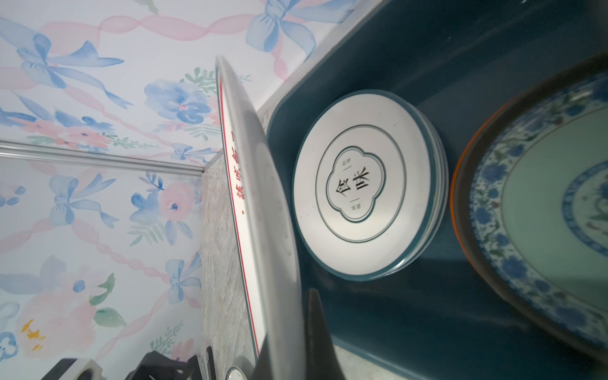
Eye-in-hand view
<question>Estimate how far from the lens the spot at (x=163, y=344) is. Roughly is fine. Answer in a sentence.</question>
<answer>Measured from the camera, the spot at (x=163, y=344) is 711 millimeters away.</answer>
<question>Estimate how far from the lens the spot at (x=51, y=268) is. Roughly is fine. Answer in a sentence.</question>
<answer>Measured from the camera, the spot at (x=51, y=268) is 594 millimeters away.</answer>
<question>Estimate how far from the lens the spot at (x=541, y=91) is. Roughly is fine. Answer in a sentence.</question>
<answer>Measured from the camera, the spot at (x=541, y=91) is 128 millimeters away.</answer>
<question>Estimate how far from the lens the spot at (x=533, y=78) is. Roughly is fine. Answer in a sentence.</question>
<answer>Measured from the camera, the spot at (x=533, y=78) is 147 millimeters away.</answer>
